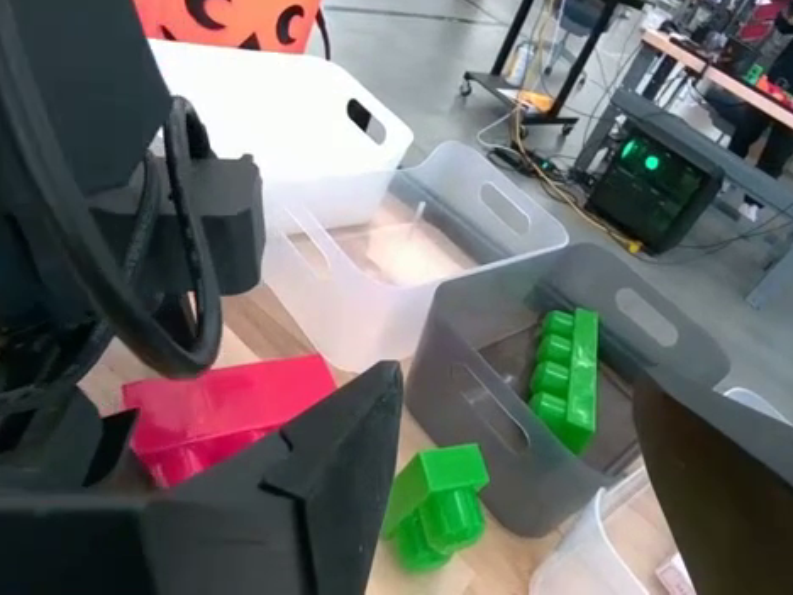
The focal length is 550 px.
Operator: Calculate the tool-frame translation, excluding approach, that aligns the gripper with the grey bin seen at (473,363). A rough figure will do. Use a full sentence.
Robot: In the gripper's frame, pointing the fingers straight at the grey bin seen at (473,363) calls for a shift of 1 cm to the left and 8 cm down.
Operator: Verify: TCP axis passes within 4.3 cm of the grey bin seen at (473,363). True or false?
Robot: false
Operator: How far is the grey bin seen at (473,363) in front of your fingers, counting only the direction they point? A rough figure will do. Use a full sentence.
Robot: Along where the gripper points, the separation between its tips and the grey bin seen at (473,363) is 16 cm.
